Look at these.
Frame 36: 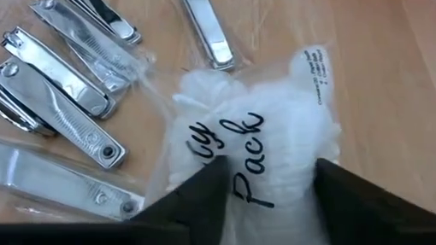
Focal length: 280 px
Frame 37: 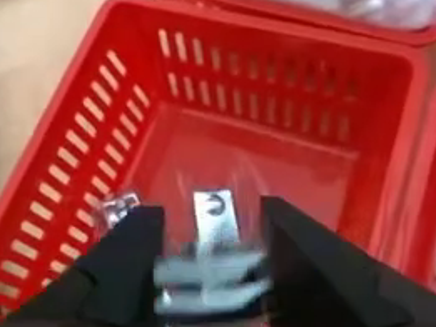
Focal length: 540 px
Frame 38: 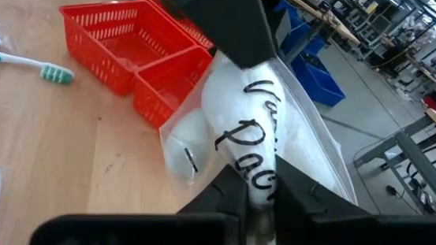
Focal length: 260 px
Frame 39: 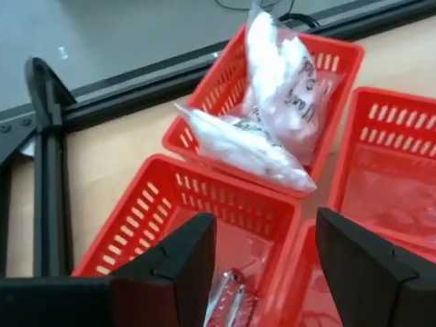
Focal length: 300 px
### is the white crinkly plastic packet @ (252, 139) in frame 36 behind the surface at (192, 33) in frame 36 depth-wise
no

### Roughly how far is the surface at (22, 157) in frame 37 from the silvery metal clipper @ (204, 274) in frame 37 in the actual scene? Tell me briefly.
About 0.102 metres apart.

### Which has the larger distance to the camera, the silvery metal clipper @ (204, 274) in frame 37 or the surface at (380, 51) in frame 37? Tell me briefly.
Looks like the surface at (380, 51) in frame 37.

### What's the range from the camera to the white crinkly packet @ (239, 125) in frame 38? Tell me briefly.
About 0.087 metres.

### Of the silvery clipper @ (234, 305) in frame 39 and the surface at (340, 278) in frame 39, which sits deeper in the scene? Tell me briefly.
Farther: the silvery clipper @ (234, 305) in frame 39

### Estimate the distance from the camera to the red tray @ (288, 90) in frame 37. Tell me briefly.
0.201 metres.

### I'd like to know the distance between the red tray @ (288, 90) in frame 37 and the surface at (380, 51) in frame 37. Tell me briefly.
Best guess: 0.040 metres.

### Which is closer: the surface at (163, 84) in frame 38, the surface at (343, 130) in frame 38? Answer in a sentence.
That's the surface at (163, 84) in frame 38.

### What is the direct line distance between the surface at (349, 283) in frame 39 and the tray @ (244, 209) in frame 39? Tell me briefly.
Roughly 0.132 metres in a straight line.

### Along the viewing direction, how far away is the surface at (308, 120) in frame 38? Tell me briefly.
Looks like 0.120 metres.

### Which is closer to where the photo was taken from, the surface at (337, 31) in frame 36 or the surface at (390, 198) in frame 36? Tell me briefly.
Going with the surface at (390, 198) in frame 36.

